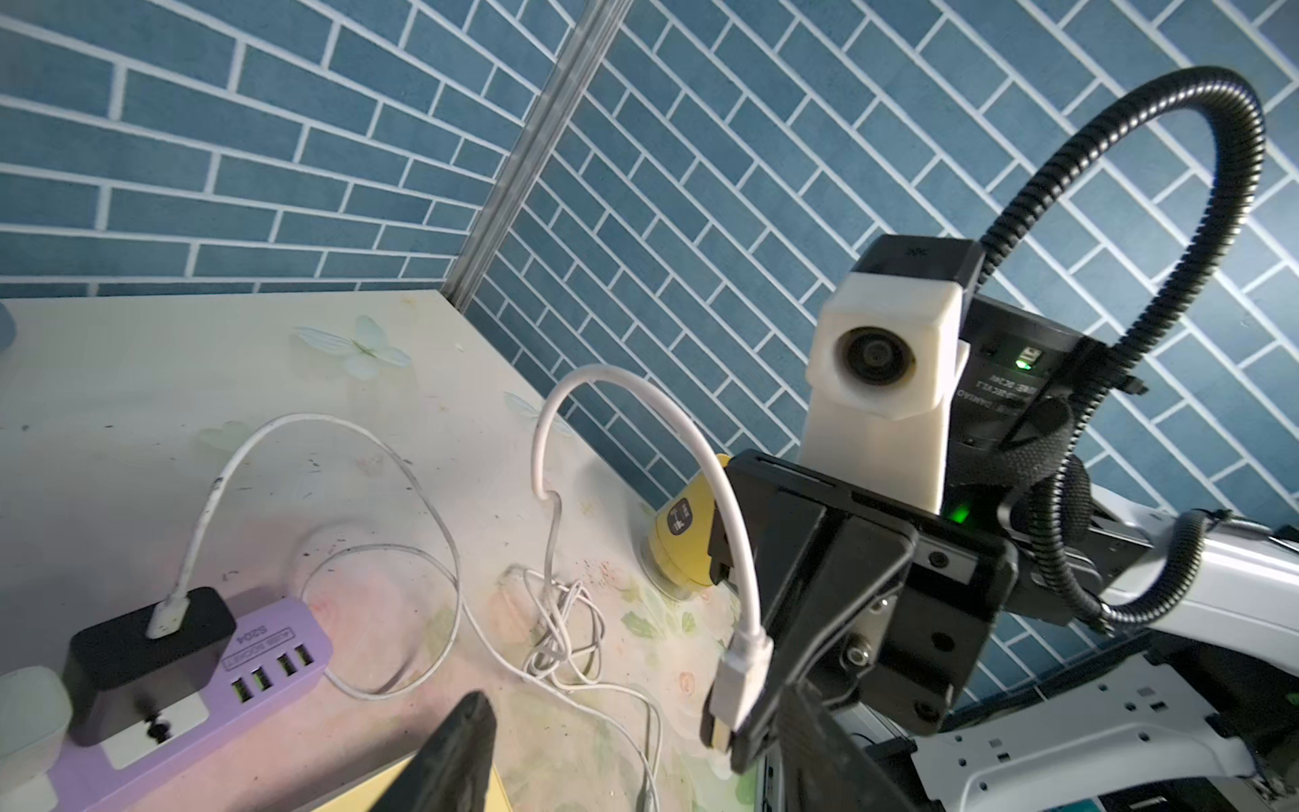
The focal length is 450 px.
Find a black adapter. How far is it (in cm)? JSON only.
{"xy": [128, 674], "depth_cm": 18.6}
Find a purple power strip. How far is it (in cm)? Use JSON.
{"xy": [277, 633], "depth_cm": 26.7}
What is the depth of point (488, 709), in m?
0.088
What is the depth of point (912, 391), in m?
0.122
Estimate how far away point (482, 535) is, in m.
0.449
